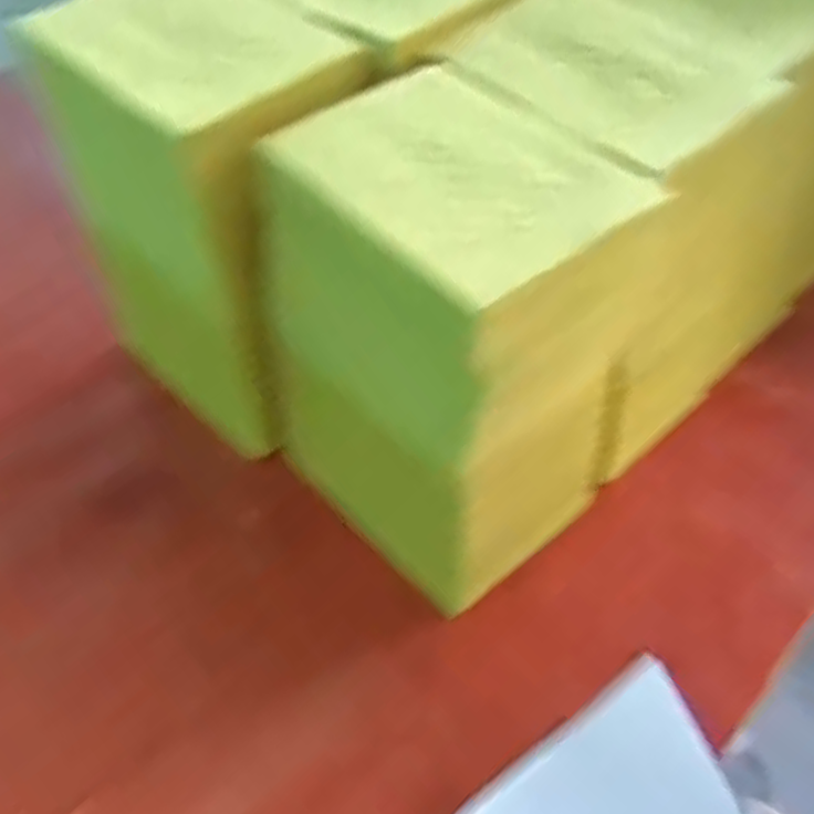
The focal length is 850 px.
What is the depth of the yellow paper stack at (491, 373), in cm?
46.5
